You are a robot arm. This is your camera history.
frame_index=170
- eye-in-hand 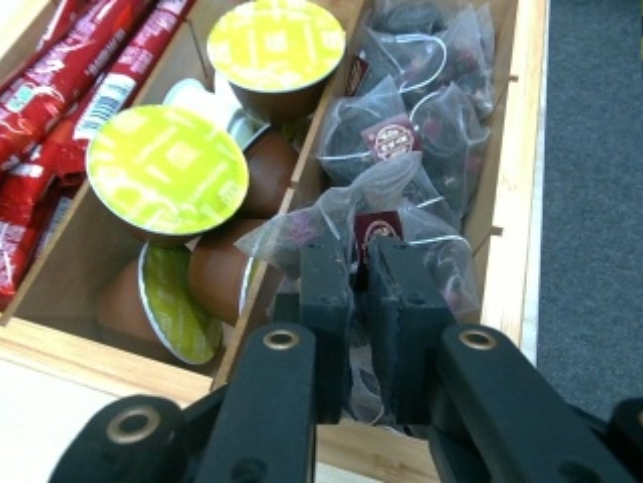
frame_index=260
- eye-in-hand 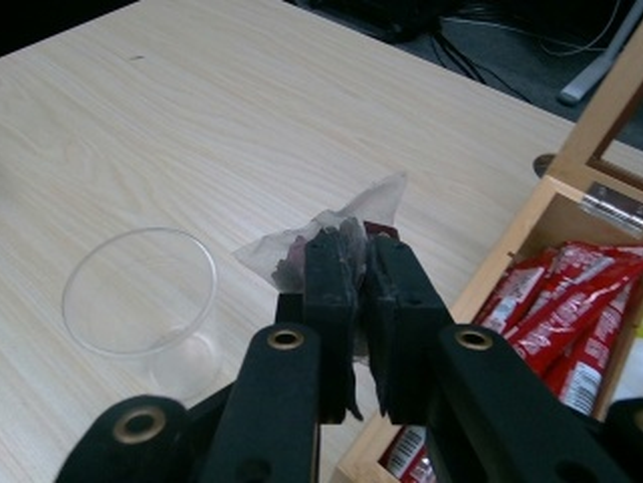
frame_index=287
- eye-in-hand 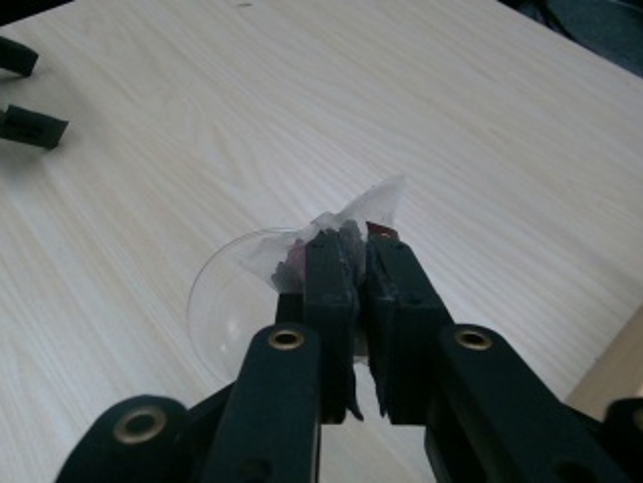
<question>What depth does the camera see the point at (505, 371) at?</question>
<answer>6.4 cm.</answer>
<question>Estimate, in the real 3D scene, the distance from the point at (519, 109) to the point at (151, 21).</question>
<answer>35.4 cm.</answer>
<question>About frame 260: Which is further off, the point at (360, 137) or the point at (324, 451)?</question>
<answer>The point at (360, 137).</answer>
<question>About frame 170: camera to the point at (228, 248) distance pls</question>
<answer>16.2 cm.</answer>
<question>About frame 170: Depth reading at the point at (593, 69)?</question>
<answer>113.8 cm.</answer>
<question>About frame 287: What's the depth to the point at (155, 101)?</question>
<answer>36.2 cm.</answer>
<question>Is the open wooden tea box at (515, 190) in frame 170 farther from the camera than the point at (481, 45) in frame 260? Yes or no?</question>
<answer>No.</answer>
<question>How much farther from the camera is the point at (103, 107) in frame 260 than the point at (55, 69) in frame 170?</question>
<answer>26.2 cm.</answer>
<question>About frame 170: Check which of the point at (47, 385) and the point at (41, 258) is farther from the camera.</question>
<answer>The point at (47, 385).</answer>
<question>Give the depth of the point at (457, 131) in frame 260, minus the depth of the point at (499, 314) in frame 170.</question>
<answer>30.8 cm.</answer>
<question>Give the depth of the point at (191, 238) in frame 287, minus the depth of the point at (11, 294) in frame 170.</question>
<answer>12.4 cm.</answer>
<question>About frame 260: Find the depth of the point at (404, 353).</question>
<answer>7.8 cm.</answer>
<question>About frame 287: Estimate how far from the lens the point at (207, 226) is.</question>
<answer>29.9 cm.</answer>
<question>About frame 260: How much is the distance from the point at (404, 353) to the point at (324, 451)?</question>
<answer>20.0 cm.</answer>
